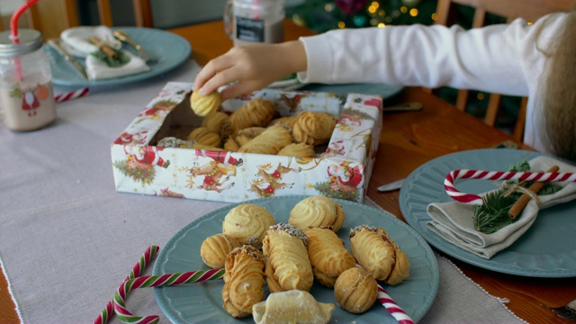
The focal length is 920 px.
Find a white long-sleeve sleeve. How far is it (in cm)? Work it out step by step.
Location: (439, 58)
Opposite edges: (306, 53), (544, 62)
Size in pixels = √((544 − 306)² + (62 − 53)²) = 238 px
Real size ≈ 33.8 cm
Depth = focal length × real size / size in pixels = 920 × 33.8 / 238 = 130.7 cm
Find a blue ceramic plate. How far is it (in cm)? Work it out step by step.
Location: (148, 41)
Opposite edges: (53, 76), (188, 45)
Size in pixels = √((188 − 53)² + (76 − 45)²) = 139 px
Real size ≈ 21.4 cm
Depth = focal length × real size / size in pixels = 920 × 21.4 / 139 = 141.6 cm
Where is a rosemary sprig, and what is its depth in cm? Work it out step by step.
Location: (504, 202)
Opposite edges: (474, 227), (552, 183)
Size in pixels = √((552 − 474)² + (227 − 183)²) = 90 px
Real size ≈ 9.6 cm
Depth = focal length × real size / size in pixels = 920 × 9.6 / 90 = 98.1 cm
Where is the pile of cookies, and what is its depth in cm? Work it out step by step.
Location: (256, 128)
Opposite edges: (158, 144), (331, 133)
Size in pixels = √((331 − 158)² + (144 − 133)²) = 173 px
Real size ≈ 20.7 cm
Depth = focal length × real size / size in pixels = 920 × 20.7 / 173 = 110.1 cm
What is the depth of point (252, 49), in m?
1.199
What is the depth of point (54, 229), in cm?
100.2
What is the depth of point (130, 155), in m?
1.033
